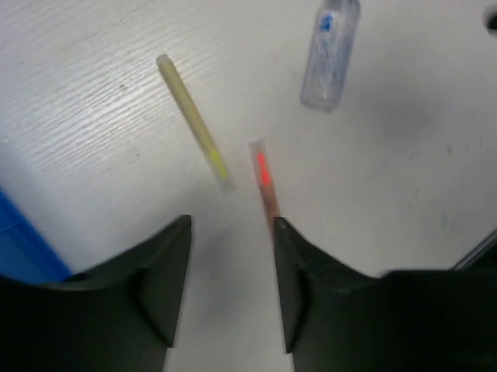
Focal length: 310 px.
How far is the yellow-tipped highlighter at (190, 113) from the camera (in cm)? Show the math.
Physical size: about 11.7 cm
Edges: (160, 56), (229, 186)
Size in the image = sqrt((229 - 160)^2 + (186 - 56)^2) = 147 px
Distance = focal length * physical size / size in the image = 310 * 11.7 / 147 = 24.7 cm
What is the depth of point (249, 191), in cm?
26.7
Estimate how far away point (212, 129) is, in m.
0.252
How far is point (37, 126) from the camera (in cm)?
21.8
